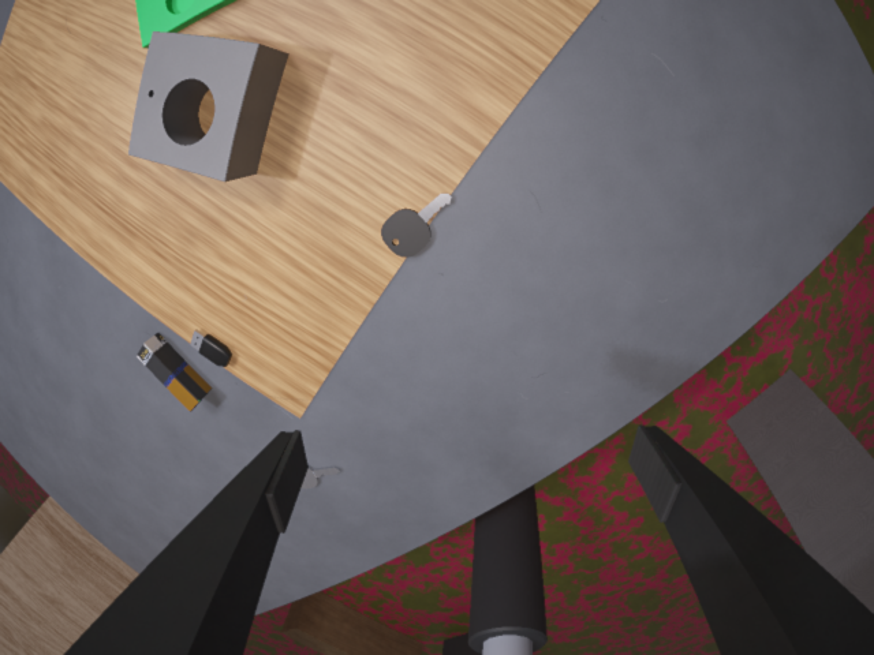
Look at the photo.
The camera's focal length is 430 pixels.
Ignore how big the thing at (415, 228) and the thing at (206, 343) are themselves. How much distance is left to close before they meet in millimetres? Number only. 136
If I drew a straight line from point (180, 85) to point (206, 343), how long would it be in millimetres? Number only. 168
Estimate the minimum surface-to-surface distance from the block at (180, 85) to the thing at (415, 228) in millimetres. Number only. 82
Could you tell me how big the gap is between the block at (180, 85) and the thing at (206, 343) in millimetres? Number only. 115
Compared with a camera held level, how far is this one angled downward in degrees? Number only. 64
